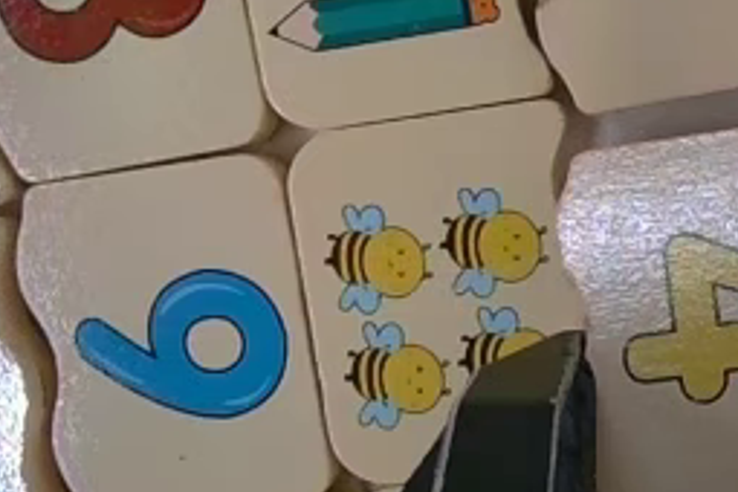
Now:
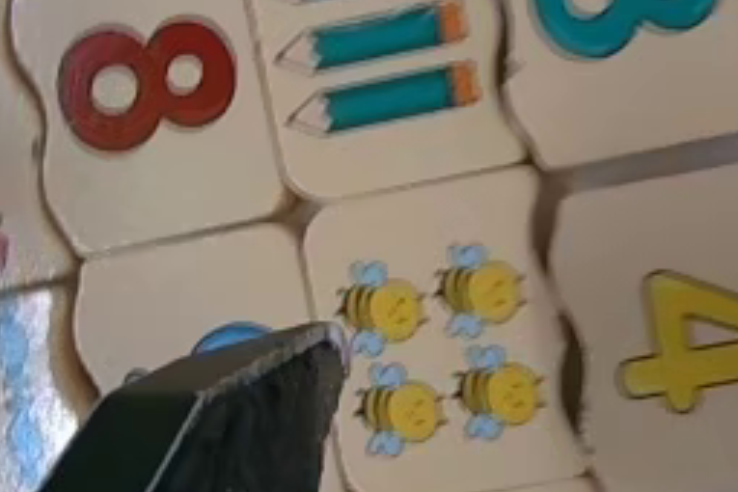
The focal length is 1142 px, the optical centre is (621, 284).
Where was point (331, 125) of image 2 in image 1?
[321, 41]
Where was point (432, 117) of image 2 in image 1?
[443, 36]
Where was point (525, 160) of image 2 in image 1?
[550, 93]
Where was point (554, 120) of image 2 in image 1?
[591, 55]
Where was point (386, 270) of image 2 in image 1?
[383, 216]
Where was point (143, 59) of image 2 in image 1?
out of view
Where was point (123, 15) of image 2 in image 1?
out of view
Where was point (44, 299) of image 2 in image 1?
out of view
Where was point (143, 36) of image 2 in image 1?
out of view
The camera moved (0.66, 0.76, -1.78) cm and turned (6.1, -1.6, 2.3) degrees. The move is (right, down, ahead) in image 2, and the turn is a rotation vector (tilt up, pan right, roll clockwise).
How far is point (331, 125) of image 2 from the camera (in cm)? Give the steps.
Same point in image 1: (321, 41)
Lens distortion: small
Without the rotation = (321, 41) rotated by (-6.1, 1.6, -2.3) degrees = (353, 178)
Disparity in y = 178 - 125 = 53 px
Pixels from centre = 178 - 284 = -106 px
Depth = (focal length · move down - pixels from centre · move ahead) / disparity = (1142 · 0.76 - (-106) · (-1.78)) / 53 = (867.92 - 188.68) / 53 = 679.24 / 53 = 12.8 cm
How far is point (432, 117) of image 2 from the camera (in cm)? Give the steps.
Same point in image 1: (443, 36)
Lens distortion: small
Without the rotation = (443, 36) rotated by (-6.1, 1.6, -2.3) degrees = (471, 168)
Disparity in y = 168 - 117 = 51 px
Pixels from centre = 168 - 284 = -116 px
Depth = (focal length · move down - pixels from centre · move ahead) / disparity = (1142 · 0.76 - (-116) · (-1.78)) / 51 = (867.92 - 206.48) / 51 = 661.44 / 51 = 13.0 cm
